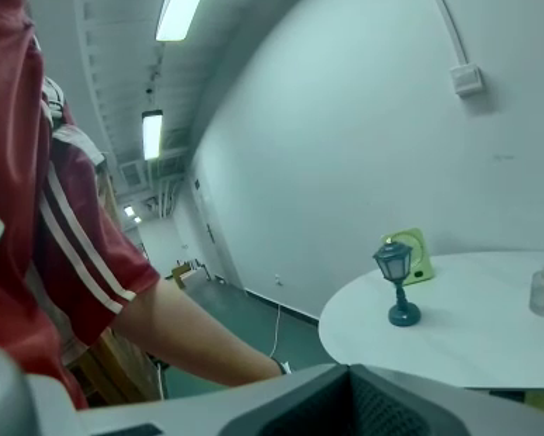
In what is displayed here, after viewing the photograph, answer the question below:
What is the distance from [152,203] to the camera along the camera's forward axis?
19.853ft

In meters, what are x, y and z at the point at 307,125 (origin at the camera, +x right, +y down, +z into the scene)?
(0.173, -0.518, 1.168)

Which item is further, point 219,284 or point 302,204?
point 219,284

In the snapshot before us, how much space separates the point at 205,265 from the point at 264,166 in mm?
4059

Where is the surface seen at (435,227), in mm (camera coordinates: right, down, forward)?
(629, 14, 668)

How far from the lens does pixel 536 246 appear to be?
335 mm

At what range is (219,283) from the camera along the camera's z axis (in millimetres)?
4440

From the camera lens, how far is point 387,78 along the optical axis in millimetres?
711

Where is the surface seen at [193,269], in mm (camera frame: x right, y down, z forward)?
(-2164, 1307, 5795)

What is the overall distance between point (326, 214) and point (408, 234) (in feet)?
2.16

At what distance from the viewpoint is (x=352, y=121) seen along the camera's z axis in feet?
2.98

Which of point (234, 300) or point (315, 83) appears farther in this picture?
point (234, 300)

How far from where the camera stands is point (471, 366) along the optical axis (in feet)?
0.60

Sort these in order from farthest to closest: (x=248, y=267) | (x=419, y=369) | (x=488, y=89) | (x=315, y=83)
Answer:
(x=248, y=267) > (x=315, y=83) > (x=488, y=89) > (x=419, y=369)

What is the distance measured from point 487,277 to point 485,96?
59.2cm

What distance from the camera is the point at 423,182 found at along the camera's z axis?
0.68m

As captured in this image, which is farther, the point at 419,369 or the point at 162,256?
the point at 162,256

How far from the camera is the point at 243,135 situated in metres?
1.82

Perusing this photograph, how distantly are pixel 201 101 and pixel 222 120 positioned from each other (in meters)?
0.73

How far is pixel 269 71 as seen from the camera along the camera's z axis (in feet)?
4.42

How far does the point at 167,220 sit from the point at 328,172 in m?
6.63

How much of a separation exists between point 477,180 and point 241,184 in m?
1.88

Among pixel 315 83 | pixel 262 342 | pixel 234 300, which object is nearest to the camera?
pixel 315 83
